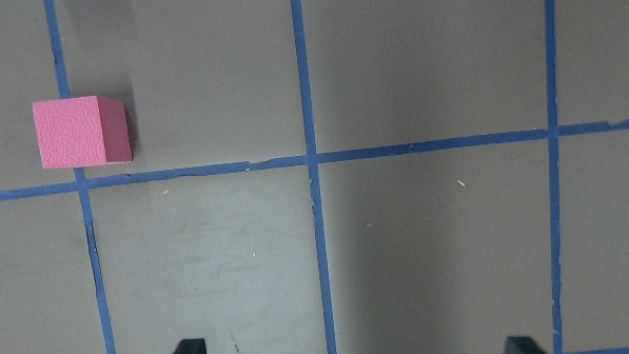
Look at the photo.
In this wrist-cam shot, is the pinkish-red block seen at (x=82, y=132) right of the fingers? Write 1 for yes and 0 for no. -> 0
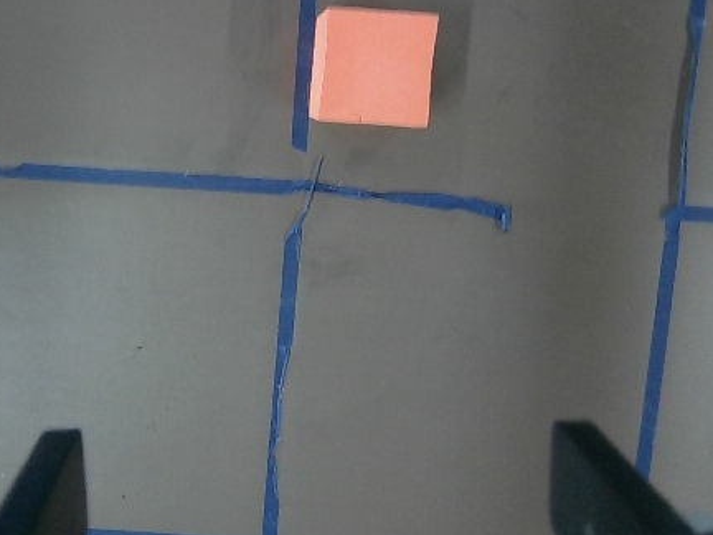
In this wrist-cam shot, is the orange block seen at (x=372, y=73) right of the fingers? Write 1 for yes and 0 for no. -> 1
